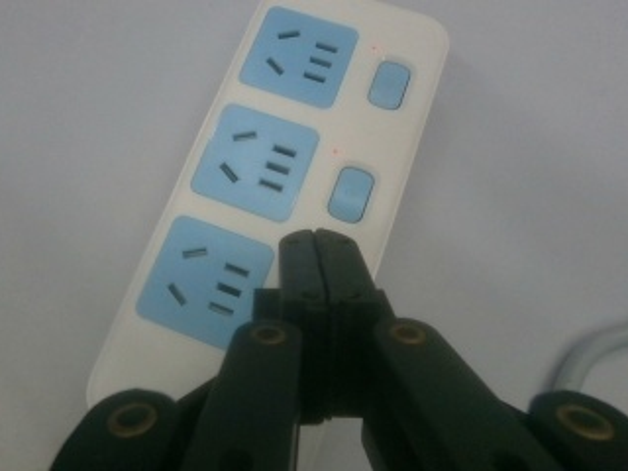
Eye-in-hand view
<question>Determine whether the spot at (77, 210) is positioned at a distance of less than 20 cm from the camera.</question>
<answer>yes</answer>
<question>For my depth test, please say which of the spot at (585, 273) and the strip at (254, 177) is the farther object. Don't guess: give "null" if it isn't shown.</question>
<answer>spot at (585, 273)</answer>
<question>How much distance separates the camera from the spot at (205, 242) in centimeters? Just the number.</question>
<answer>13.1</answer>
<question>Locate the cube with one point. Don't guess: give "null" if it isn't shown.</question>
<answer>null</answer>
